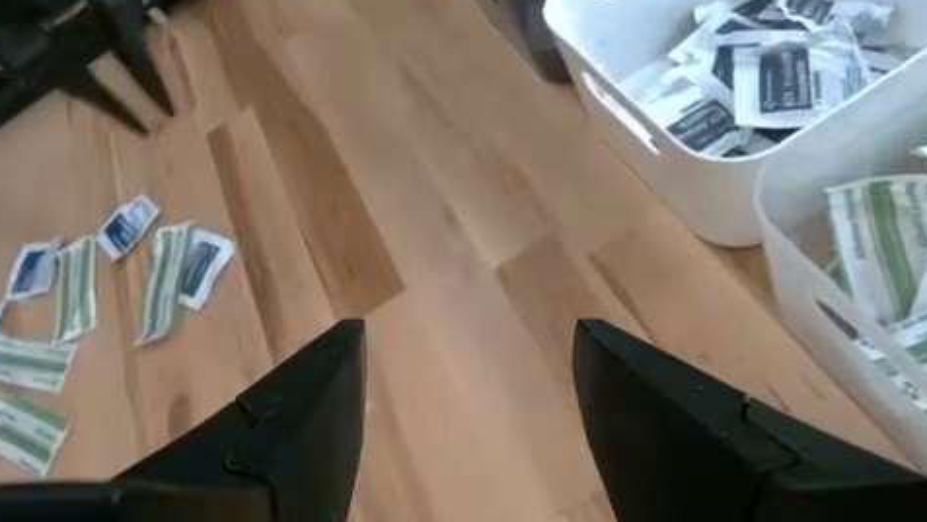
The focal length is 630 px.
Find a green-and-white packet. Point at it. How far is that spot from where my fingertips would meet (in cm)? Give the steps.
Where the fingertips would meet: pixel (478, 340), depth ≈ 10.9 cm
Green-and-white packet: pixel (885, 211), depth ≈ 22.9 cm
Forward = object depth - fingertip depth = 22.9 - 10.9 = 12.0 cm
Right of the fingertips ≈ 16.1 cm
Down from the fingertips ≈ -2.6 cm
Straight-line distance = sqrt(forward^2 + right^2 + down^2) = sqrt(12.0^2 + 16.1^2 + (-2.6)^2) = 20.2 cm
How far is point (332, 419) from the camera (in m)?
0.078
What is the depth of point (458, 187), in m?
0.369
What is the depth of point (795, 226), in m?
0.242
